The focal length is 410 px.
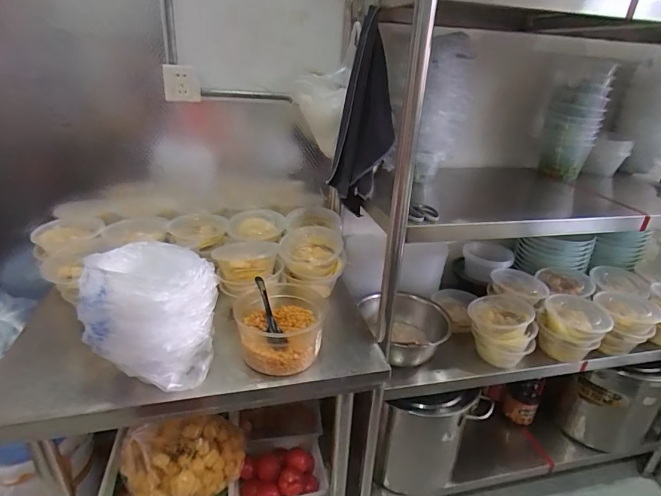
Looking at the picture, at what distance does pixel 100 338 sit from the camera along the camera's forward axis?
0.733 m

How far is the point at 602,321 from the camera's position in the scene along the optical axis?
1.151m

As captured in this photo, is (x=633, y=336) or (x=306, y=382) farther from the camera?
(x=633, y=336)

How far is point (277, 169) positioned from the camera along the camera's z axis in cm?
158.1

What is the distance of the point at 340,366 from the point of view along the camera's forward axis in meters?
0.887

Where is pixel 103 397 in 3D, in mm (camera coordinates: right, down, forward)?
(-449, 295, 819)

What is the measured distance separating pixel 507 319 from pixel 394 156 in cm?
56.1

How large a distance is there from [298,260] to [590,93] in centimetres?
106.5

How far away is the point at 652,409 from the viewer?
1455mm

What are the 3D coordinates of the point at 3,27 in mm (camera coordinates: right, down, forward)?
(-994, -669, 1256)

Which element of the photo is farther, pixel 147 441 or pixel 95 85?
pixel 95 85

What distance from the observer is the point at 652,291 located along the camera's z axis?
1.346 metres

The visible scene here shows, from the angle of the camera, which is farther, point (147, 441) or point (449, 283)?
point (449, 283)

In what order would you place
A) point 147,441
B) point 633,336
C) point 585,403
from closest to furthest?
point 147,441
point 633,336
point 585,403

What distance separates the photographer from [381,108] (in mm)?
1069

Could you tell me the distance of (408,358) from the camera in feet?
3.613

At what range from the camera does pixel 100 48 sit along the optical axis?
127.1cm

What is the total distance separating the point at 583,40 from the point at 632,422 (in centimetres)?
134.3

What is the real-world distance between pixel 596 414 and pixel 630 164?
0.920 m

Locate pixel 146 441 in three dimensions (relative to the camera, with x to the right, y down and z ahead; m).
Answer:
(-0.476, 0.501, 1.069)

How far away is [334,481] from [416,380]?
1.368 feet

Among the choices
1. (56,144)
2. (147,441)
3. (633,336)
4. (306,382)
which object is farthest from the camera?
(56,144)

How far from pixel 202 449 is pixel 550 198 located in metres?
1.274
